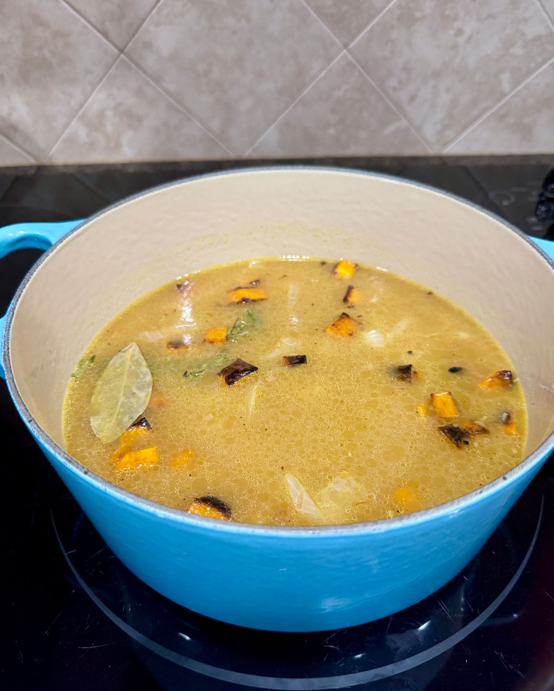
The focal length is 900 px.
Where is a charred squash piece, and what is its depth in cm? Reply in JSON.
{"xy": [138, 459], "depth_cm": 42.8}
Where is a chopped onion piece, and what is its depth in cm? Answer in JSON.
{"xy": [301, 497], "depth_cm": 41.1}
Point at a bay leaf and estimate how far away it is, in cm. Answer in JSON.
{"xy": [120, 394], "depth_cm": 46.4}
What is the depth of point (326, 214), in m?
0.538
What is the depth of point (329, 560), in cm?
32.9
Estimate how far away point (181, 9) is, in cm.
62.0
